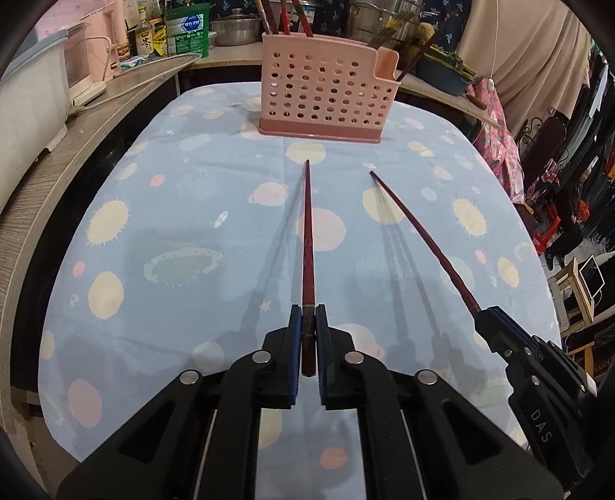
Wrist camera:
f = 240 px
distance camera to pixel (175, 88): 45.3 centimeters
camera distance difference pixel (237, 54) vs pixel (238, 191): 25.0 centimeters
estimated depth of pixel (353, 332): 17.5 centimeters
